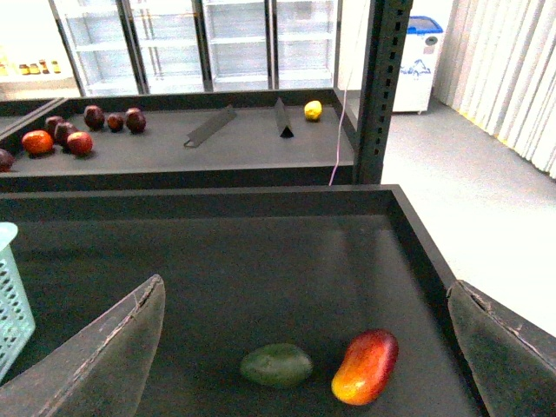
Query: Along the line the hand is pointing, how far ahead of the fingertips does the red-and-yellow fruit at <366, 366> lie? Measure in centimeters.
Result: ~21.5 cm
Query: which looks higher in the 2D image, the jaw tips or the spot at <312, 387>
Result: the jaw tips
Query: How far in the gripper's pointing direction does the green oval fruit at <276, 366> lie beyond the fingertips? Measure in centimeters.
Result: ~22.3 cm
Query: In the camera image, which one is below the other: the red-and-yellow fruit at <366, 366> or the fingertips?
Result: the red-and-yellow fruit at <366, 366>
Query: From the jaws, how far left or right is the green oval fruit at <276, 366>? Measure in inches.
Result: 0.4 in to the left
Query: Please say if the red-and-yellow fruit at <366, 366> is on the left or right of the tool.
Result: right
